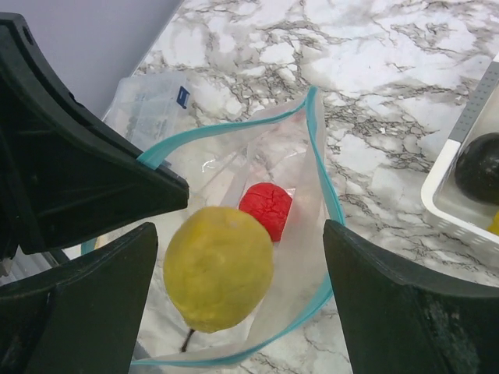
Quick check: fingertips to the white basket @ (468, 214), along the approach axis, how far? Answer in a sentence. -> That'd be 9.4 cm.
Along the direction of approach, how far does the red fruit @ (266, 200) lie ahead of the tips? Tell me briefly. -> 12.4 cm along the approach axis.
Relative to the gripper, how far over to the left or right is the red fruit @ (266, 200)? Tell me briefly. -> Close to 2.3 cm to the right.
